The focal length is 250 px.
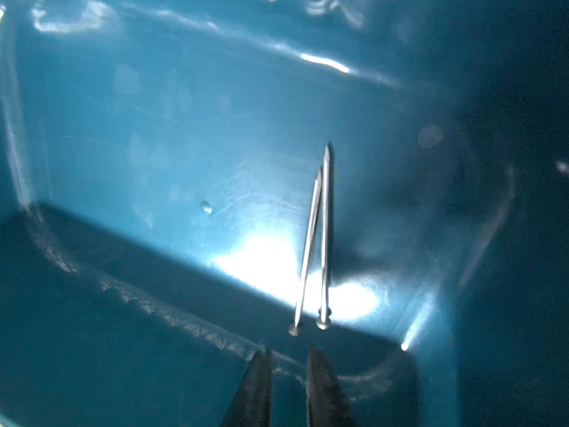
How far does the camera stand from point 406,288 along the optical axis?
0.336 ft

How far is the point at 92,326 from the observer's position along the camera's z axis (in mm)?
136

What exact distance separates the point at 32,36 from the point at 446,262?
0.639 ft

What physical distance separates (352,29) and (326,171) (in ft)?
0.138

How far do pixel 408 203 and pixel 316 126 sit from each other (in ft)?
0.141

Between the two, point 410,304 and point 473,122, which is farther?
point 410,304

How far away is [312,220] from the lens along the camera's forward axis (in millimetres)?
104

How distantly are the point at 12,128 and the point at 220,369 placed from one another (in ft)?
0.514

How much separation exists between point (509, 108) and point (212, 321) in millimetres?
153

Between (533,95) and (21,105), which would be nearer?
(533,95)

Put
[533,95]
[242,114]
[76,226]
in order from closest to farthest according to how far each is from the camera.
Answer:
[533,95] < [242,114] < [76,226]

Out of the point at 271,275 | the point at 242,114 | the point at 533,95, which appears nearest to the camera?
the point at 533,95

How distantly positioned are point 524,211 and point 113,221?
17.7 centimetres

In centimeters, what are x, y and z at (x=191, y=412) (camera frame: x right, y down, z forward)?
(-4.3, 8.6, 11.5)

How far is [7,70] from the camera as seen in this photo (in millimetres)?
117

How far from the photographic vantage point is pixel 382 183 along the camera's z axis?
0.092 metres

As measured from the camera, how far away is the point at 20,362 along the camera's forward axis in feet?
0.376

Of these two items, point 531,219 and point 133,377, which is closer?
point 531,219

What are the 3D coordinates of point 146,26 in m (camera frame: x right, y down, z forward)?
(-0.053, -0.067, 0.097)

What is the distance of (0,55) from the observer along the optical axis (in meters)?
0.114

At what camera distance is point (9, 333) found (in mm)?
123

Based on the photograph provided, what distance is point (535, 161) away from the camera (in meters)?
0.074

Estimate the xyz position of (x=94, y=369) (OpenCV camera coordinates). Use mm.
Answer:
(-92, 71, 120)
